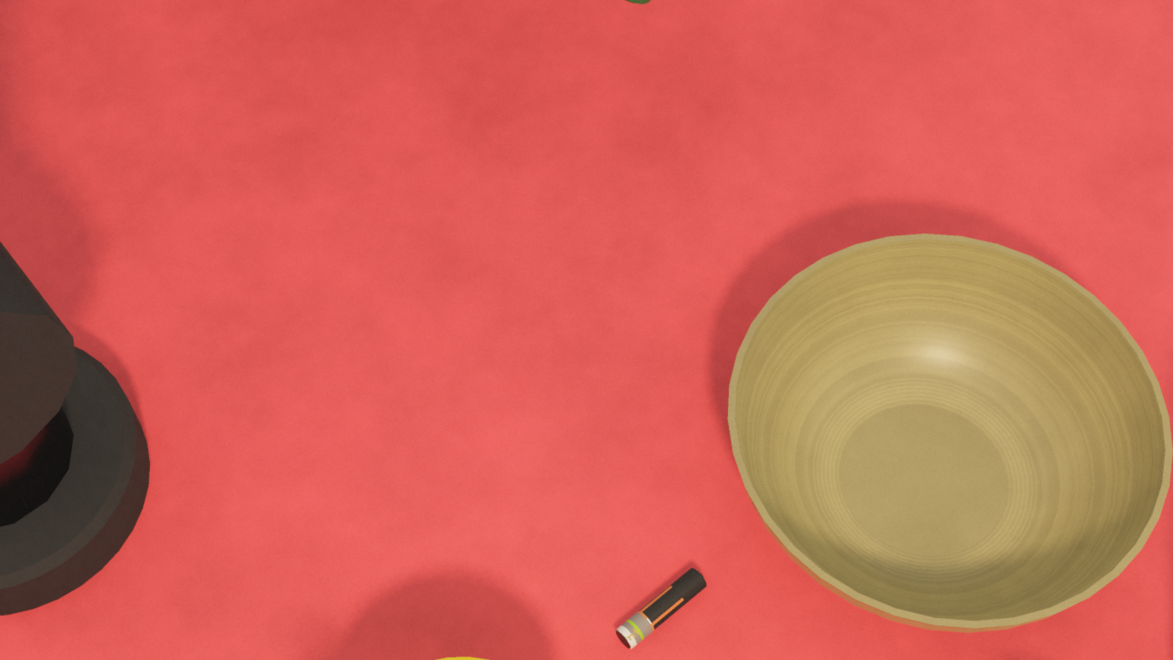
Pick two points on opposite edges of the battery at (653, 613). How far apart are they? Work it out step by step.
Actual size ≈ 4.6 cm
Edges: (621, 641), (701, 574)
Size in the image = √((701 − 621)² + (641 − 574)²) = 104 px
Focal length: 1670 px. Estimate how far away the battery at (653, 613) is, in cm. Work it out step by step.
Distance from the camera = focal length × actual size / size in the image = 1670 × 4.6 / 104 = 73.9 cm
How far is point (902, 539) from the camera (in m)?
0.73
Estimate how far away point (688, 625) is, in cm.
71.9
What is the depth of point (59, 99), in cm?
86.3
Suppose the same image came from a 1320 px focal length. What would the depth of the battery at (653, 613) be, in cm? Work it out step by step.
Distance from the camera = focal length × actual size / size in the image = 1320 × 4.6 / 104 = 58.4 cm
